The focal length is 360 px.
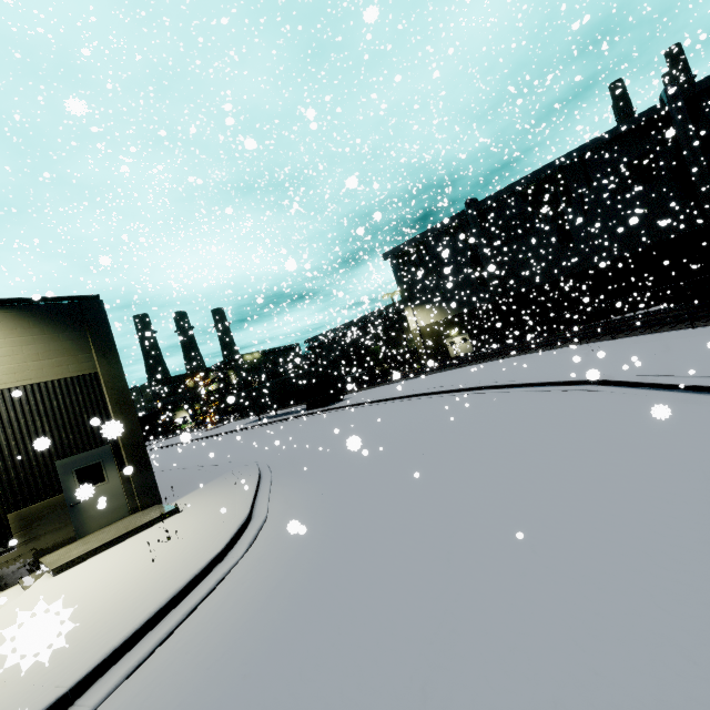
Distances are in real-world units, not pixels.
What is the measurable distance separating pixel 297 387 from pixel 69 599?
25.8m

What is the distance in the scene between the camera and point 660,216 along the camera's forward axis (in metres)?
30.5

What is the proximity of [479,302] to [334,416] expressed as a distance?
2511 centimetres

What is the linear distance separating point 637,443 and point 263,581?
7.41 m

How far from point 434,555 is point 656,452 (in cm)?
447

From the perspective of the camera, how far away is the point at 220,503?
10.8 meters

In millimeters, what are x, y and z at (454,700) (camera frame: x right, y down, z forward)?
(872, 3036, 3119)

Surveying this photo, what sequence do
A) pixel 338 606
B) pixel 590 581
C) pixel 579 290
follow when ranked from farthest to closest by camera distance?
pixel 579 290
pixel 338 606
pixel 590 581

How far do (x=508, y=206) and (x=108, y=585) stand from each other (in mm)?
42382

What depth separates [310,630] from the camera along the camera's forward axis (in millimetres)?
4555

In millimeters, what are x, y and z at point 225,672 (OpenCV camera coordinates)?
(-1560, 3837, 4285)

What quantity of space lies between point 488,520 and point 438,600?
185 cm

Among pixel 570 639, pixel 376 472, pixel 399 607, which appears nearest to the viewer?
pixel 570 639

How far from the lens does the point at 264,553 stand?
716 centimetres

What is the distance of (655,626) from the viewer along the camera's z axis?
322 centimetres

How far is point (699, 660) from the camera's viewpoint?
284cm

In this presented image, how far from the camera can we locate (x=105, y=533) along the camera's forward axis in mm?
10664

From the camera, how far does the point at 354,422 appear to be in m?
19.8

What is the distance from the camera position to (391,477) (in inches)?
362

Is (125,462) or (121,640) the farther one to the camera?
(125,462)

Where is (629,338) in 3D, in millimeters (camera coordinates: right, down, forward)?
(14151, -829, 18297)

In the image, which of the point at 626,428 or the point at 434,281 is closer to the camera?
the point at 626,428
